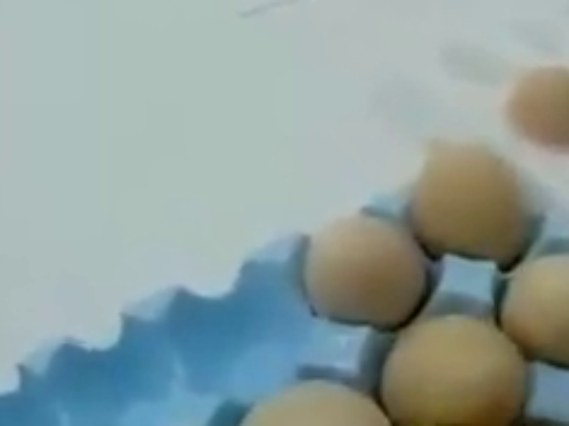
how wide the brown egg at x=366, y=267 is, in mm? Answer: roughly 39 mm
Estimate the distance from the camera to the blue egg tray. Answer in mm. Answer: roughly 165 mm
